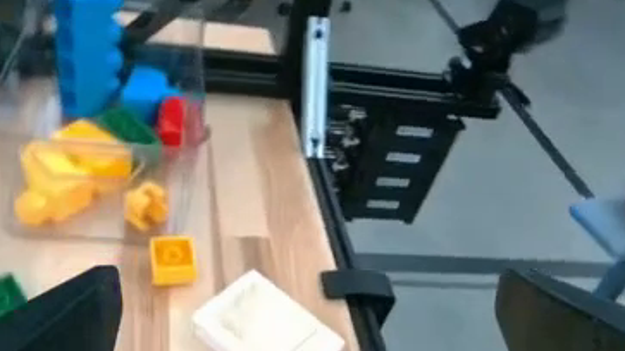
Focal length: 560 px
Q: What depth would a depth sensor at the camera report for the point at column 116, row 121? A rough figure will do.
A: roughly 21 inches
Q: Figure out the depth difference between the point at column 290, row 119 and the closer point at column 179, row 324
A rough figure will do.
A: roughly 10 inches
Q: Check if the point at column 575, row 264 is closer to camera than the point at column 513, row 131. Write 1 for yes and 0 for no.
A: 1
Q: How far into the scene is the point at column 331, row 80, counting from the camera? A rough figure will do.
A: roughly 28 inches
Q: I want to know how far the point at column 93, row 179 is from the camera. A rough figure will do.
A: roughly 16 inches
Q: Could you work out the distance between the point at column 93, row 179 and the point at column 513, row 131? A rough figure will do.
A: roughly 97 inches
